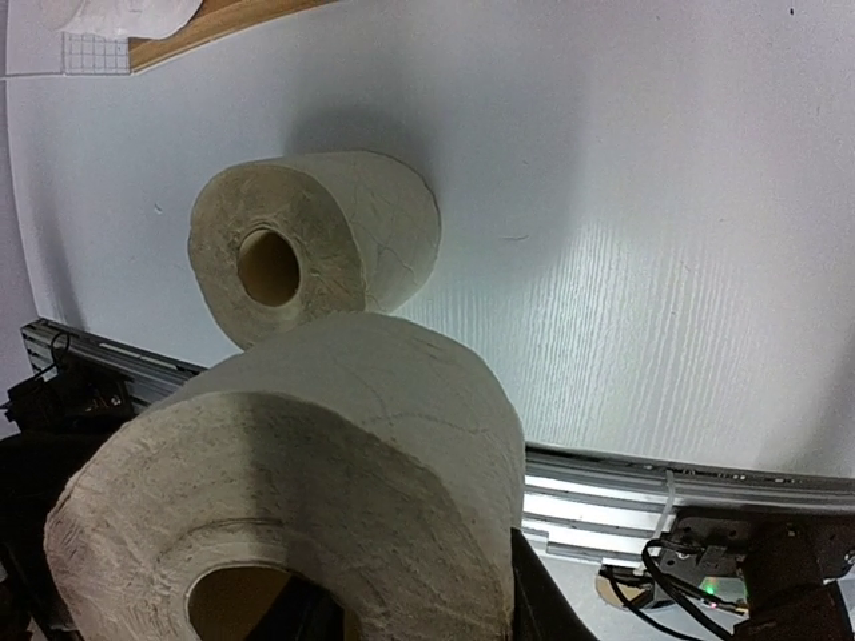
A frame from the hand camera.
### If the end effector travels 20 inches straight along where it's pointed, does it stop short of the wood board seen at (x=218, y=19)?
No

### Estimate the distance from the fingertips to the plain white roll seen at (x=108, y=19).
14.4 inches

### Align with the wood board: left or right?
Left

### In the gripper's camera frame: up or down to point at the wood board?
Up

